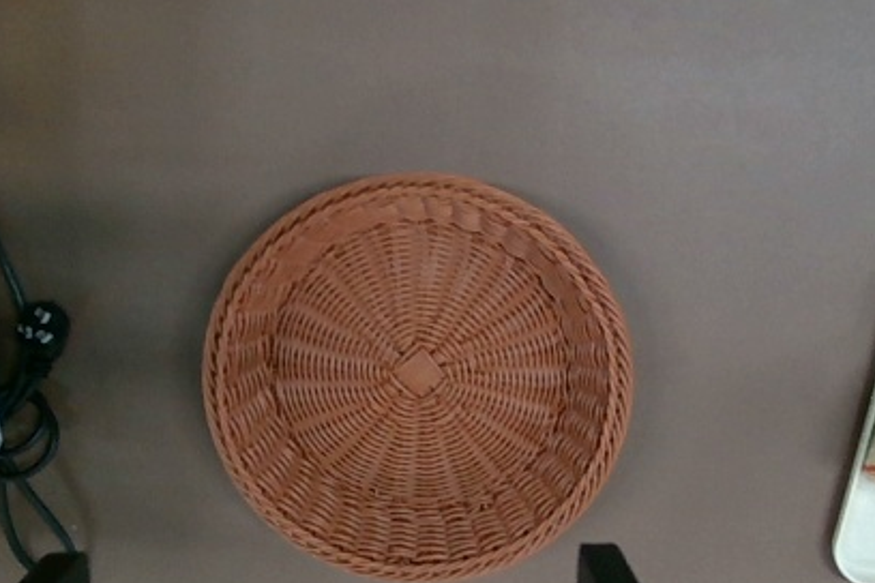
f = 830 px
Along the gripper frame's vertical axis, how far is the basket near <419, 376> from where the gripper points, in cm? 9 centimetres down
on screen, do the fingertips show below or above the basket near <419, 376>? below
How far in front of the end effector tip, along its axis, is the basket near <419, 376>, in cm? 44 centimetres
